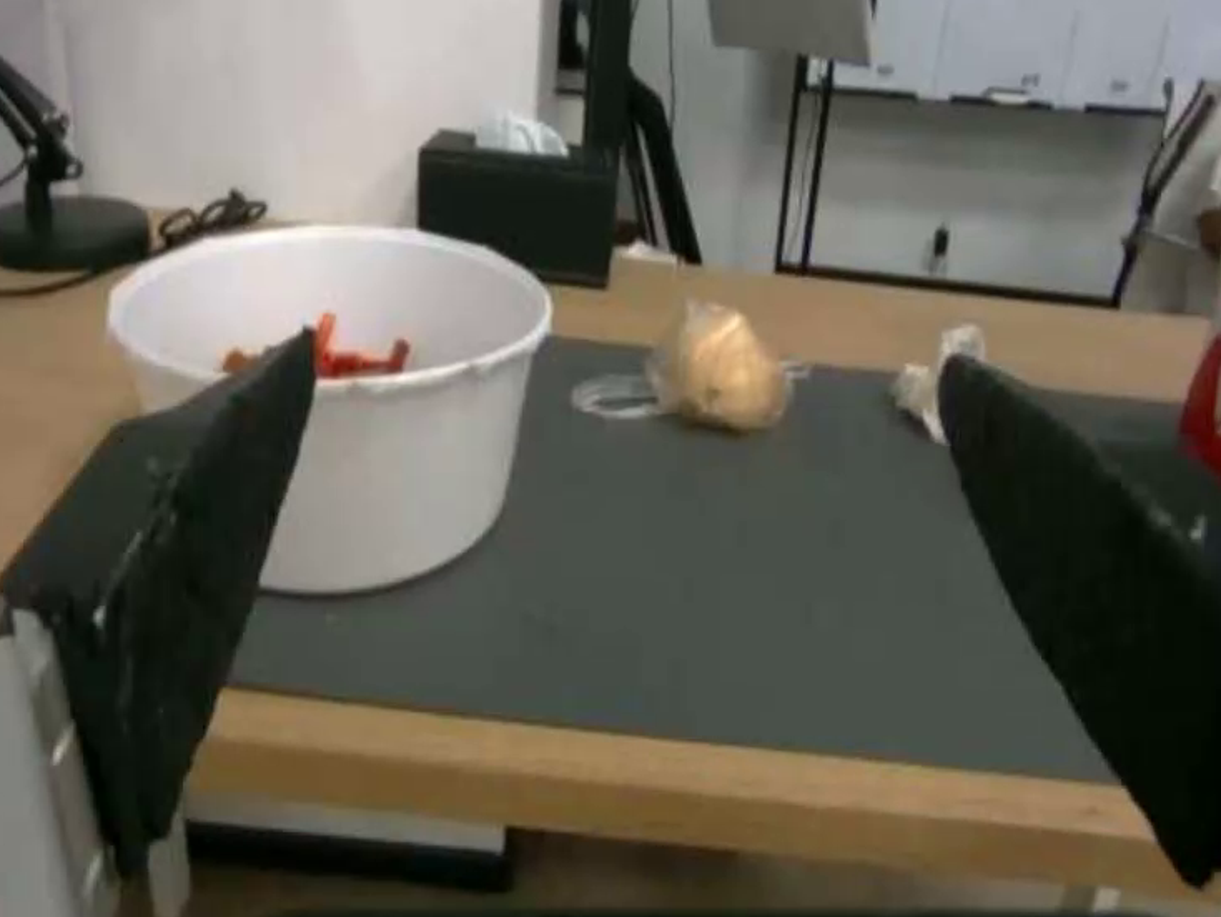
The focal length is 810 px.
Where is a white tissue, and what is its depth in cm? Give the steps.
Location: (509, 132)
Opposite edges: (478, 129), (562, 138)
Size in pixels = sqrt((562 - 478)**2 + (138 - 129)**2) = 84 px
Actual size ~ 8.9 cm
Depth = focal length * actual size / size in pixels = 810 * 8.9 / 84 = 85.8 cm
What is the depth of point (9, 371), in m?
0.564
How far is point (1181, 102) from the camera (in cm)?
214.2
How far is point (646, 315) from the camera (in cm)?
77.1
